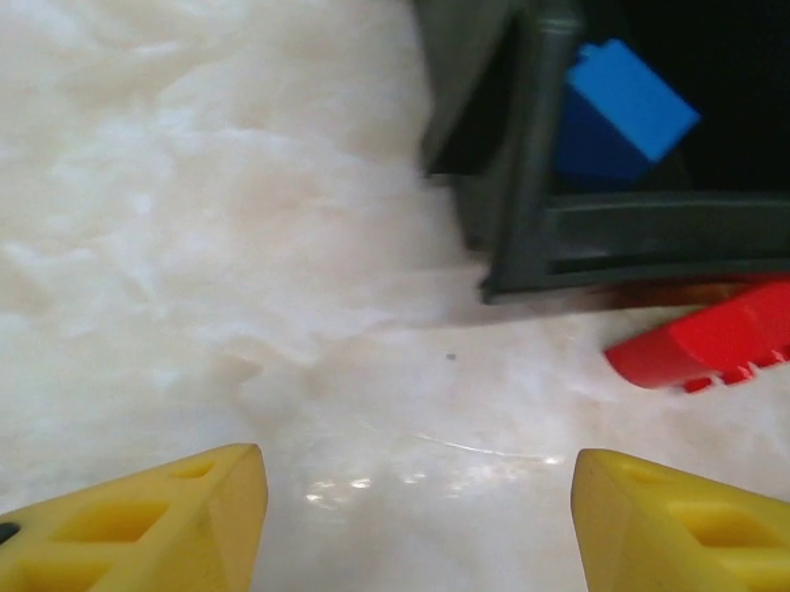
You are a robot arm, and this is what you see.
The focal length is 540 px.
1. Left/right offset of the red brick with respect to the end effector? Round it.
4 inches right
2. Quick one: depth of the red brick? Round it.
approximately 6 inches
